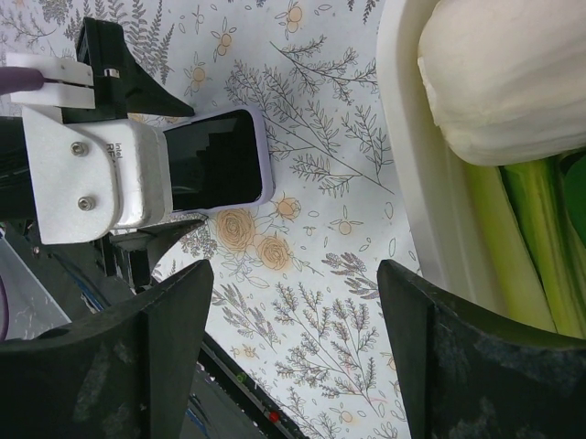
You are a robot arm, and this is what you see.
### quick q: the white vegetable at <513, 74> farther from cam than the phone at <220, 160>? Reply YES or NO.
NO

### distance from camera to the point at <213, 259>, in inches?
In this image, the depth of the point at <213, 259> is roughly 12.4 in.

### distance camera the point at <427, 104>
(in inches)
The point at <427, 104> lies at roughly 5.8 in from the camera.

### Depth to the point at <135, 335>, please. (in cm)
The depth of the point at <135, 335> is 8.1 cm.

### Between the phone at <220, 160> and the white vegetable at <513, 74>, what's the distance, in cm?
As the crow flies, the phone at <220, 160> to the white vegetable at <513, 74> is 21.1 cm.

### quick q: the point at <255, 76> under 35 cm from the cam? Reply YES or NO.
YES

